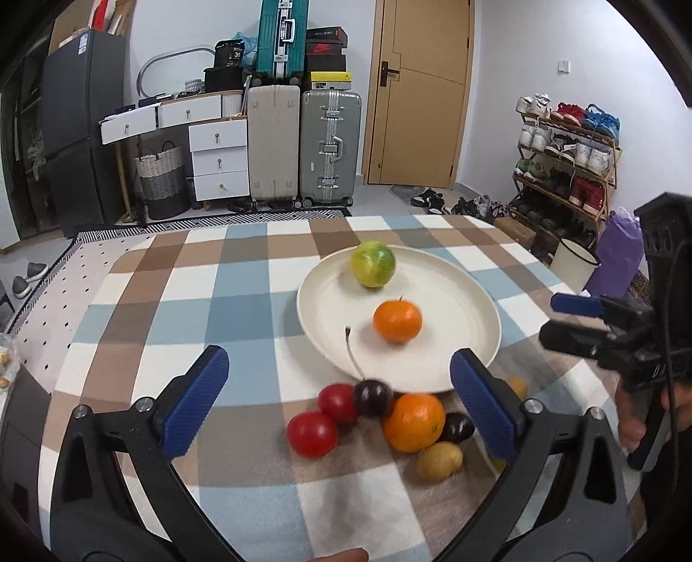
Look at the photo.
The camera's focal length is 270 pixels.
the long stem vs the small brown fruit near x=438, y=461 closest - the small brown fruit
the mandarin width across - 5.0 cm
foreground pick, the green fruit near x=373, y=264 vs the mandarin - the mandarin
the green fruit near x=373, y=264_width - 6.0 cm
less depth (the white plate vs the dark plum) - the dark plum
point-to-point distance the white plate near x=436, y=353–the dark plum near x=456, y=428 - 10.4 cm
